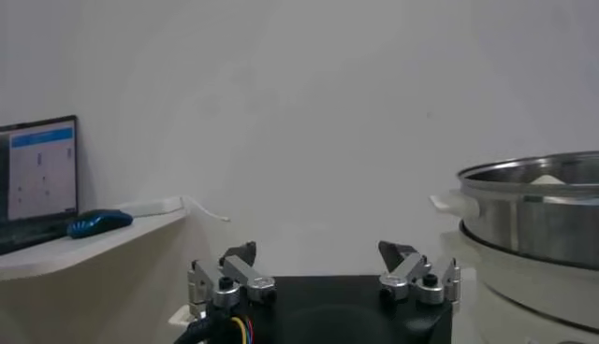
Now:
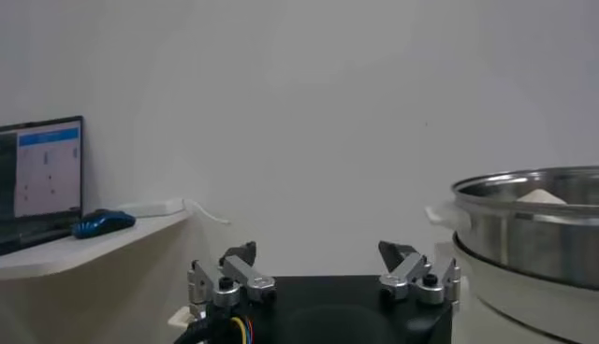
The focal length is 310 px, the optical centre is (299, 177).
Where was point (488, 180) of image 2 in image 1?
[494, 168]
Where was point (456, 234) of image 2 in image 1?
[463, 223]
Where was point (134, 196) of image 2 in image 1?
[131, 196]
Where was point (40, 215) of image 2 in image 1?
[35, 217]
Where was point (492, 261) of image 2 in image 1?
[502, 247]
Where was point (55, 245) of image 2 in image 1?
[50, 245]
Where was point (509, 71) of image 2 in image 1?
[509, 58]
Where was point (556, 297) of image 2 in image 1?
[570, 282]
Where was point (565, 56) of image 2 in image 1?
[566, 41]
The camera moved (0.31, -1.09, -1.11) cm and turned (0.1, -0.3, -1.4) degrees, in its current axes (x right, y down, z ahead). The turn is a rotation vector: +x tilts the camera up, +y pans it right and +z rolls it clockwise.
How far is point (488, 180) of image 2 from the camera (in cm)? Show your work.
In image 1: (494, 168)
Lens distortion: small
Corrected for the turn = (494, 168) rotated by (-0.1, 0.3, 1.4) degrees = (496, 173)
Disparity in x = 496 − 488 = 8 px, too small to triangulate
Depth ≈ 47.3 cm
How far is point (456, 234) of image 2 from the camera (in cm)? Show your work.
In image 1: (463, 223)
Lens distortion: small
Corrected for the turn = (463, 223) rotated by (-0.1, 0.3, 1.4) degrees = (464, 228)
Disparity in x = 464 − 456 = 8 px, too small to triangulate
Depth ≈ 40.2 cm
